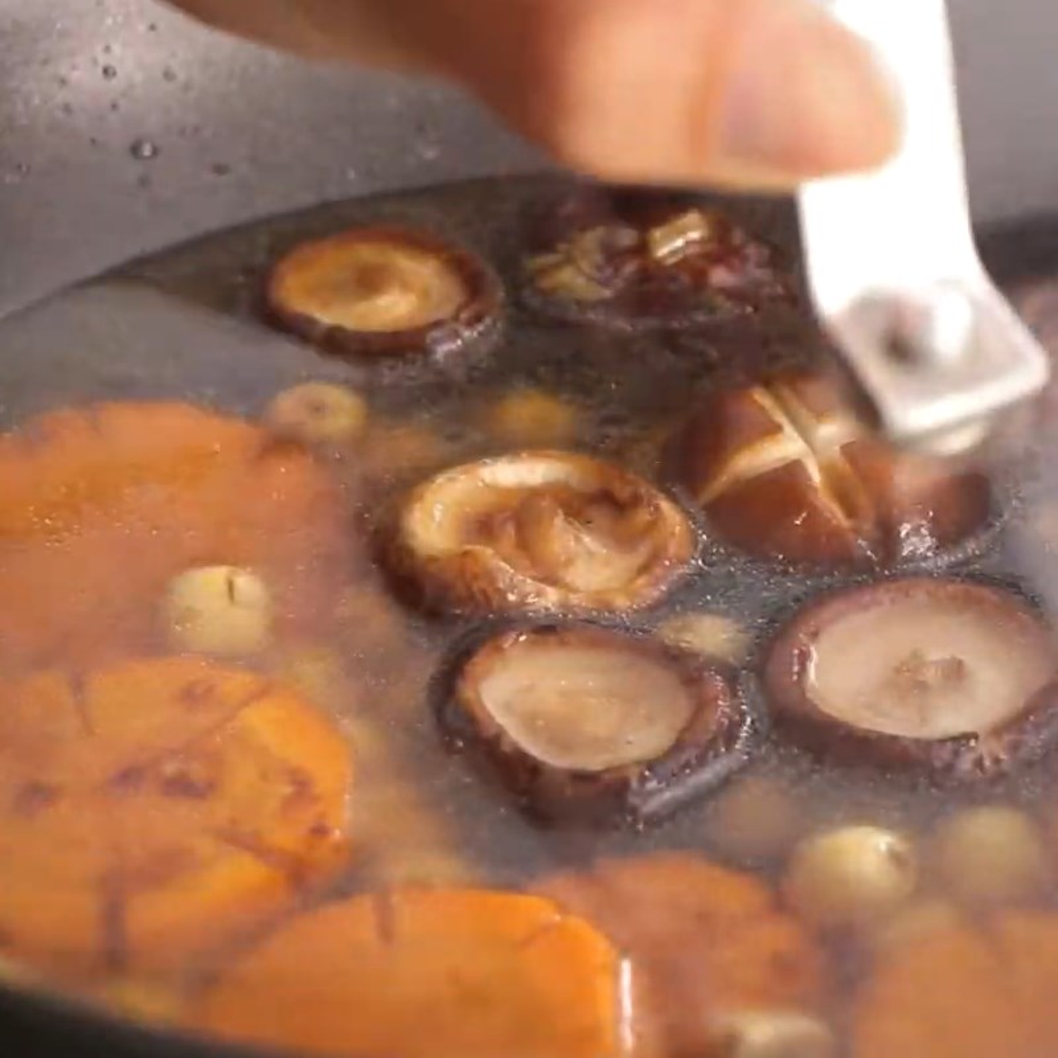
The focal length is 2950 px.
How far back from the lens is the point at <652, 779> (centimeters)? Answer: It's about 33.9 cm away.
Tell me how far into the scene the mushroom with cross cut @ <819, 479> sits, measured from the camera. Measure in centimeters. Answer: The camera is 37.7 cm from the mushroom with cross cut @ <819, 479>.
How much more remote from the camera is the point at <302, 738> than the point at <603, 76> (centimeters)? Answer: By about 7.9 cm.
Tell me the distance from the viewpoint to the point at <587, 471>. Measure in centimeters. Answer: Roughly 38.2 cm.
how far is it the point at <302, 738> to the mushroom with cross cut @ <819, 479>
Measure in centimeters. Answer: 7.7 cm
